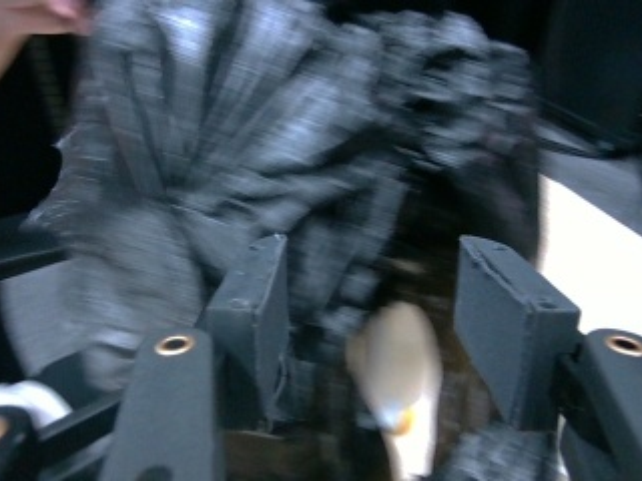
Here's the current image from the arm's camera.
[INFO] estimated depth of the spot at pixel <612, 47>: 1.5 meters.
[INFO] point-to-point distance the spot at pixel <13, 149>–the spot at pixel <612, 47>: 1.9 meters.
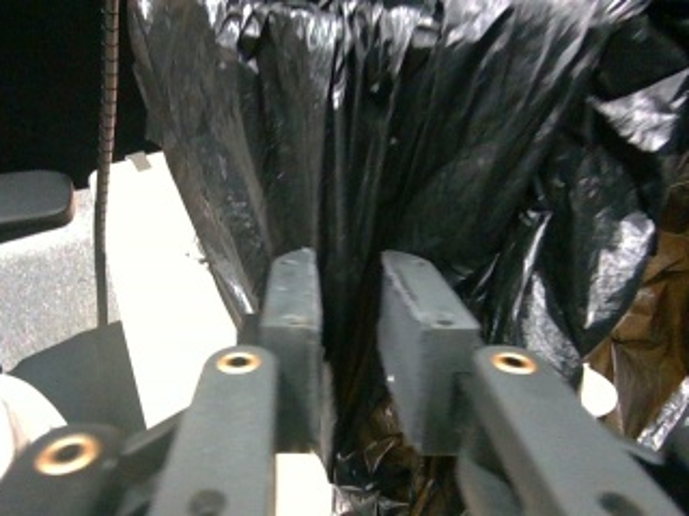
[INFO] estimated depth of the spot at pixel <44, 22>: 1.0 meters.
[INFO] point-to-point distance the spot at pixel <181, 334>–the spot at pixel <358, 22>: 0.4 meters.
